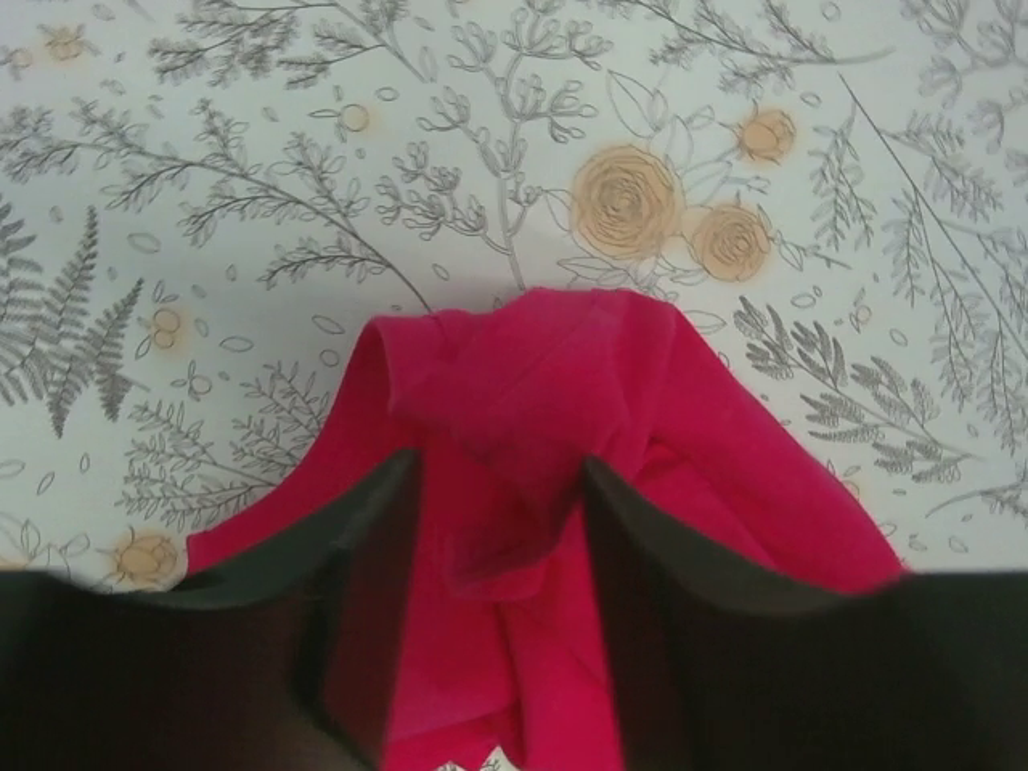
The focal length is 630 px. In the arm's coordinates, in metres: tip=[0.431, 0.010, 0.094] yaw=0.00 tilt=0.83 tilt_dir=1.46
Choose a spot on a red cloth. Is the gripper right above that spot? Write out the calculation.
Red cloth: at (540, 384)
Where the gripper would land: (495, 467)
Error right in the picture ~ 0.012 m
Error up in the picture ~ 0.019 m
Picture right, in the arm's axes = (cos(yaw), sin(yaw)) = (cos(0.00), sin(0.00)) = (1.000, 0.000)
Picture up, in the arm's axes = (-sin(yaw), cos(yaw)) = (0.000, 1.000)
Move = error right * picture right + error up * picture up = 0.012 * (1.000, 0.000) + 0.019 * (0.000, 1.000) = (0.012, 0.019) m
Goal = tip + move = (0.431, 0.010) + (0.012, 0.019) = (0.443, 0.029) m
Length of the move = sqrt(0.012**2 + 0.019**2) = 0.022 m
Lined up (within 0.02 m)? 0.022 >= 0.02, so no
